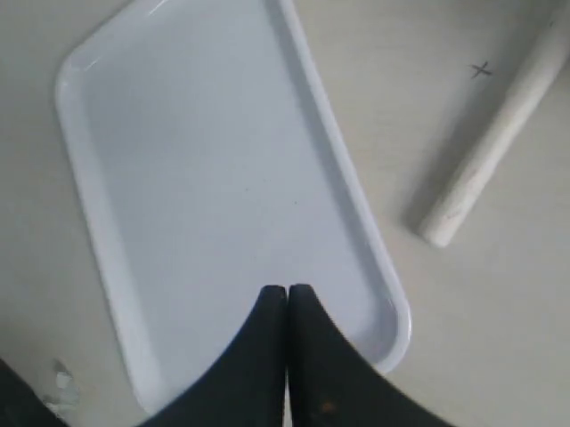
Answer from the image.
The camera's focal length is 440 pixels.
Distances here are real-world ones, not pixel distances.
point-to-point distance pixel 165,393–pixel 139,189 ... 0.136 m
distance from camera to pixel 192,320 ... 0.280 m
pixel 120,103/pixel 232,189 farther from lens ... pixel 120,103
